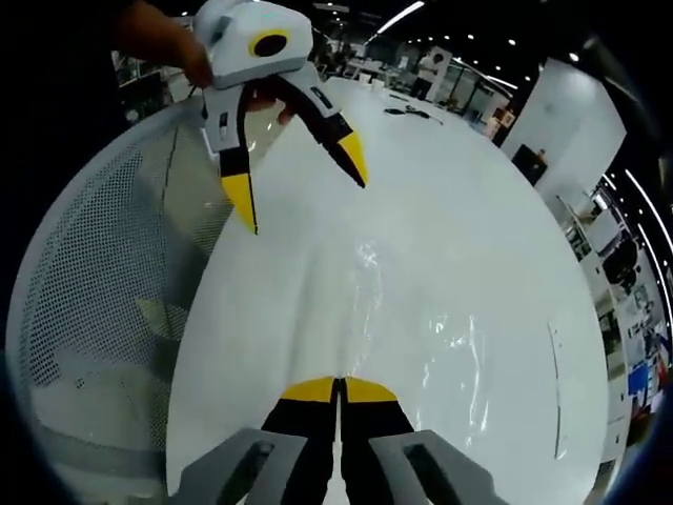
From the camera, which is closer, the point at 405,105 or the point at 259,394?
the point at 259,394

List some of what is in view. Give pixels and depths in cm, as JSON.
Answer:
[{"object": "bag", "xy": [421, 337], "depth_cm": 22.3}]

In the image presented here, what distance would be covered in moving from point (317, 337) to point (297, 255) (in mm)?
96

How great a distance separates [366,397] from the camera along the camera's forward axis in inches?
3.36

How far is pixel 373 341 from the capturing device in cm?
21.1

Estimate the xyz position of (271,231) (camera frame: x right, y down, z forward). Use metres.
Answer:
(-0.080, -0.046, 0.257)

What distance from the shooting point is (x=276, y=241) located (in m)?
0.250

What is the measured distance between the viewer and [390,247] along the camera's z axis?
28.2cm

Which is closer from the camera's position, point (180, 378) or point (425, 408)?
point (180, 378)

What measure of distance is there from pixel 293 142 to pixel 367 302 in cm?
35.4

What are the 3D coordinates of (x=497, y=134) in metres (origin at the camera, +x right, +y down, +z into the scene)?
(2.442, -2.081, 2.224)

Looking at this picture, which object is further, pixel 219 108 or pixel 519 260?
pixel 519 260

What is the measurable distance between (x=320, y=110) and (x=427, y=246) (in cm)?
23.2

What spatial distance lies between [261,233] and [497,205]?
0.571 metres

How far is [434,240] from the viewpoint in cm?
31.1

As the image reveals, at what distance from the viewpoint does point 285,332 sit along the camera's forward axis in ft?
0.649

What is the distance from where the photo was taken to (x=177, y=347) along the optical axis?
164 millimetres

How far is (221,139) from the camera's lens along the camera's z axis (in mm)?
123
